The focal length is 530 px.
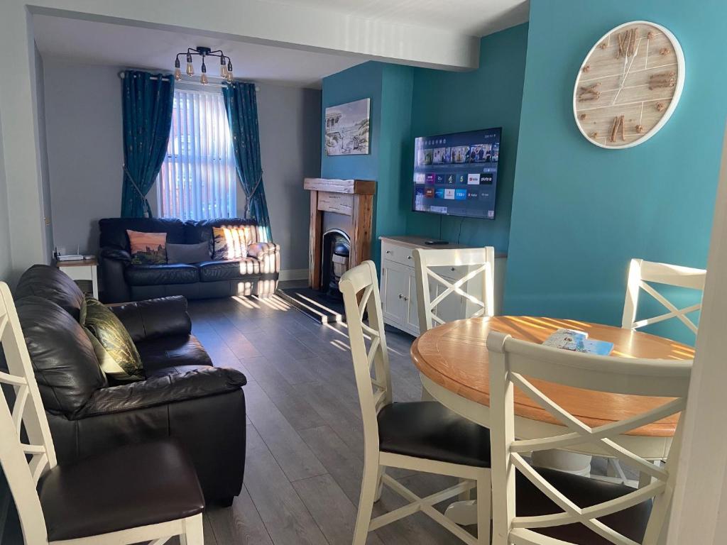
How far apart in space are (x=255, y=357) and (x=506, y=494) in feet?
10.3

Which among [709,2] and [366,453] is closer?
[366,453]

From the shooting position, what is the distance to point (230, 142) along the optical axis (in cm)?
684

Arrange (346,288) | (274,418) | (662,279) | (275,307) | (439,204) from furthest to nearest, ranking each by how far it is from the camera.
(275,307)
(439,204)
(274,418)
(662,279)
(346,288)

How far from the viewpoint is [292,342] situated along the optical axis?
14.8ft

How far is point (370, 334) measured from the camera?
208cm

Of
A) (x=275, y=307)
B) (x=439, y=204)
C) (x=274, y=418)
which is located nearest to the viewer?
(x=274, y=418)

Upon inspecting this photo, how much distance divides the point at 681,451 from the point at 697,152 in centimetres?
256

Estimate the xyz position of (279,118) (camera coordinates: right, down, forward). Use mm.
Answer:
(-1125, -2065, 7102)

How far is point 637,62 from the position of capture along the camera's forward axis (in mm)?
2822

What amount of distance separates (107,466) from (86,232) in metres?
5.36

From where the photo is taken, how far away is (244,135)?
682cm

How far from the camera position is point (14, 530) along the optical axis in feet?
6.40

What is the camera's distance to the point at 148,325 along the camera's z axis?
125 inches

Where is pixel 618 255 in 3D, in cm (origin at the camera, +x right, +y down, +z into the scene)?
(143, -10, 299)

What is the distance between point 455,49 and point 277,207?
3.56 metres

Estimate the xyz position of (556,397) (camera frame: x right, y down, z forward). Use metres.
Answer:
(0.53, 0.35, 1.47)

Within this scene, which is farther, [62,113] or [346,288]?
[62,113]

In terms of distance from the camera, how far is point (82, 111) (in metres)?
6.06

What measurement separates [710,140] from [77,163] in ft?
20.1

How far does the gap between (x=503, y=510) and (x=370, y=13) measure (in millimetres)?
3632

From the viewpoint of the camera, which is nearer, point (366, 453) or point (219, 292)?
point (366, 453)

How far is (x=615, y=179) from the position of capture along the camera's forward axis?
298 cm
